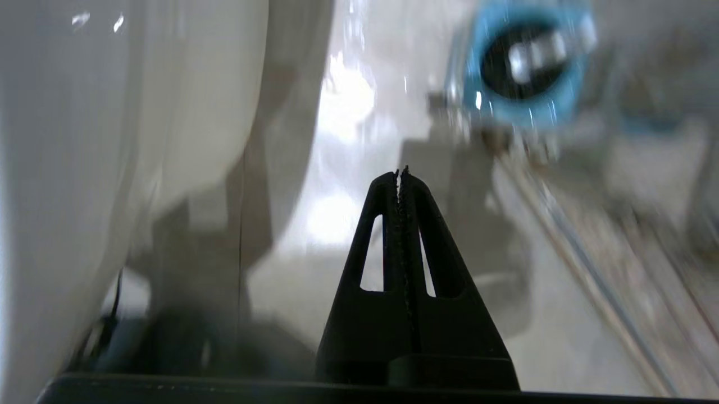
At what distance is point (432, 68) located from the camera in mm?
482

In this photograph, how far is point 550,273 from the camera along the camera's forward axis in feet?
1.787

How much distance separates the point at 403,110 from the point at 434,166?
3.56 inches

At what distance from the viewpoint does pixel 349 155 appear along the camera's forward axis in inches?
20.61

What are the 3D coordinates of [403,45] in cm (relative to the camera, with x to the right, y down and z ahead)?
(5.8, -20.7, 47.5)

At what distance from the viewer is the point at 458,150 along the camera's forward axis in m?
0.510

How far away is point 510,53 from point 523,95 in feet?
0.129

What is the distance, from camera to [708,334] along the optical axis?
528mm

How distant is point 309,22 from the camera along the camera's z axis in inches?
18.51

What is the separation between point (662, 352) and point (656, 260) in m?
0.145

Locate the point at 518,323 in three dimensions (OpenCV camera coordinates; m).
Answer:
(0.252, 0.193, 0.567)

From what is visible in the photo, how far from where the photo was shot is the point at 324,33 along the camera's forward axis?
0.474 m

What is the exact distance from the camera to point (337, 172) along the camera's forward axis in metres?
0.533

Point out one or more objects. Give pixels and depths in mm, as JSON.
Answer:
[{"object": "holder", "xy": [523, 62], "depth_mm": 318}]

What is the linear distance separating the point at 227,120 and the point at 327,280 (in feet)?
0.936
